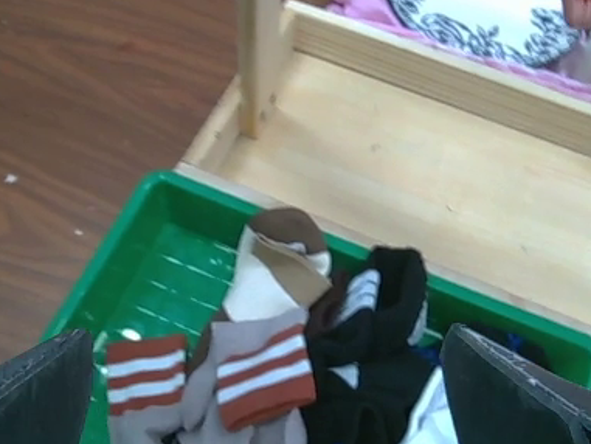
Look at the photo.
Q1. Camera-to-surface at column 28, row 55 range (mm)?
A1. 626

Q2. Okay, the striped sock at column 259, row 376 versus the green tray at column 174, row 275: which one's closer to the camera?
A2. striped sock

Q3. What's the camera's distance to the surface at column 315, row 22 (mm)?
A3. 612

